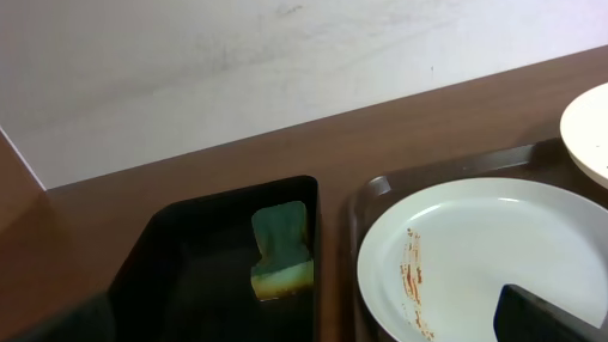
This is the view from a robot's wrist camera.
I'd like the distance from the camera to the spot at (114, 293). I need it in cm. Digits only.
32.6
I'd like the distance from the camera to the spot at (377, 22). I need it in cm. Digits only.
55.3
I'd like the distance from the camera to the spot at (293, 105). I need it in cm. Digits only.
62.2
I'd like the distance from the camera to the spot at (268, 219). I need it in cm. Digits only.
37.3
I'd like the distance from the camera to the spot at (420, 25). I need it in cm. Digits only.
55.5
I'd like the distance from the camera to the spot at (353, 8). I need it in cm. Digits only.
54.5
